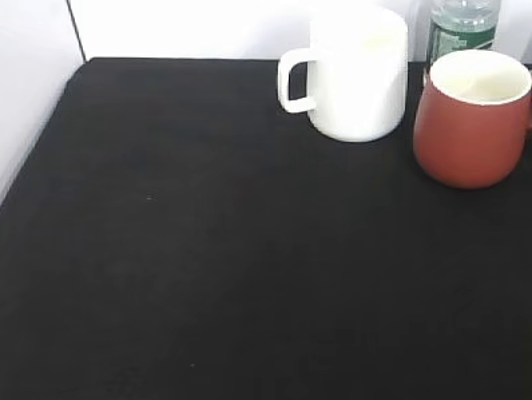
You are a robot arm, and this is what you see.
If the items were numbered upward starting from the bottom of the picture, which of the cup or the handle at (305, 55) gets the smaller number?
the cup
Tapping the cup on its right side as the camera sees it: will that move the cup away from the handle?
no
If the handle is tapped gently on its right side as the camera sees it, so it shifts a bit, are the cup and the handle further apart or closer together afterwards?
further apart
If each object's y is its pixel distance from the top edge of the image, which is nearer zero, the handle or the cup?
the handle
